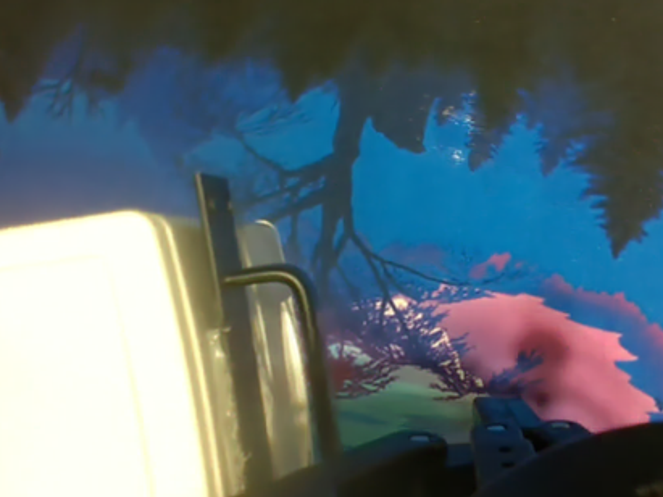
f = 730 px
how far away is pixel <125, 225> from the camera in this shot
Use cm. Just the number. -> 21.0
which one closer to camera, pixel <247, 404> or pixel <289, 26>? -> pixel <247, 404>
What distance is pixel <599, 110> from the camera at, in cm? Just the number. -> 38.9
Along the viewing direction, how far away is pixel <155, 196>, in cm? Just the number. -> 41.5
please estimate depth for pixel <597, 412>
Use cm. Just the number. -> 39.4
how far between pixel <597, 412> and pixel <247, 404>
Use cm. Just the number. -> 23.2
